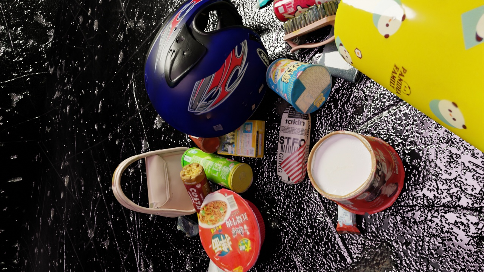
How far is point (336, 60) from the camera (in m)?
0.640
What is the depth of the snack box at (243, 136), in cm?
84.5
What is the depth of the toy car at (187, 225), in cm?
99.0
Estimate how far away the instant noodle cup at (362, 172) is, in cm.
56.4
